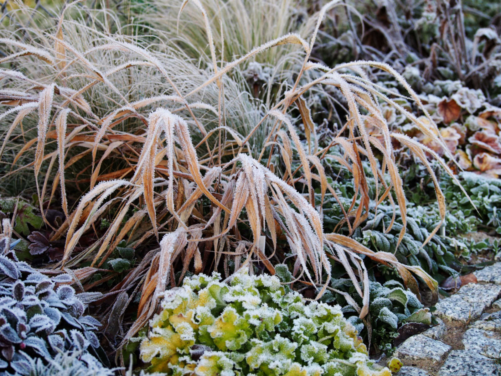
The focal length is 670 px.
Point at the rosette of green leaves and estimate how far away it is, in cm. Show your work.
Position in the image: (380, 310)
Edge pixels: (323, 295), (431, 323)
Size in pixels = sqrt((431 - 323)^2 + (323 - 295)^2) = 112 px
Physical size ≈ 18.4 cm
Depth = focal length * physical size / size in pixels = 670 * 18.4 / 112 = 110.1 cm
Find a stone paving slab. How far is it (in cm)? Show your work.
Position in the image: (422, 349)
Edge pixels: (396, 349), (450, 348)
Size in pixels = sqrt((450 - 396)^2 + (349 - 348)^2) = 54 px
Physical size ≈ 8.6 cm
Depth = focal length * physical size / size in pixels = 670 * 8.6 / 54 = 106.7 cm
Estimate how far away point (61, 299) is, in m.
0.95
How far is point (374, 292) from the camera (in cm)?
113.6
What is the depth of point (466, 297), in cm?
122.3
